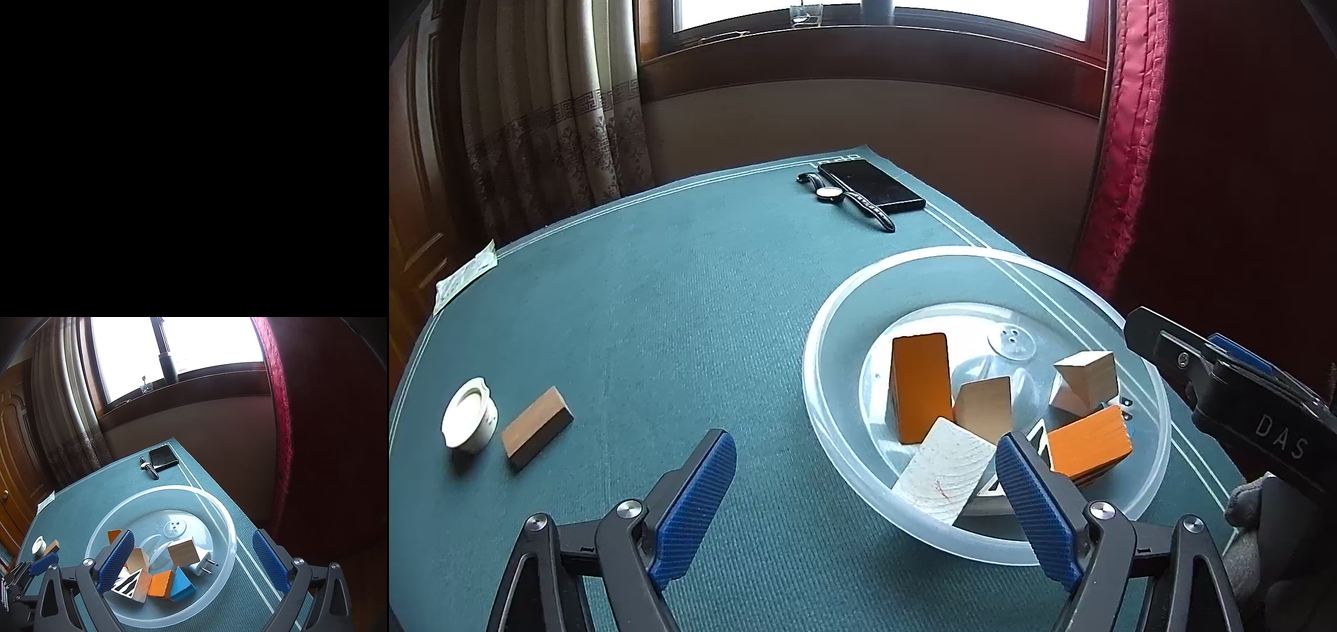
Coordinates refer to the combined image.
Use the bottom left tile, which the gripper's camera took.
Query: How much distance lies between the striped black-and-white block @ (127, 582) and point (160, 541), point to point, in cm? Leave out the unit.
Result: 8.7
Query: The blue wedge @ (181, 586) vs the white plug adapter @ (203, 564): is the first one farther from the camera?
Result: no
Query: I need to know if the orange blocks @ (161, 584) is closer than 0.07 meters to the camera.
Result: no
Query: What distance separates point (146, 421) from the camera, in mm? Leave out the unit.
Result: 707
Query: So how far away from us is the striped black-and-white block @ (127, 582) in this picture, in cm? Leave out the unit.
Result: 13.4
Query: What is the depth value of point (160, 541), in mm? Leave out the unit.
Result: 211
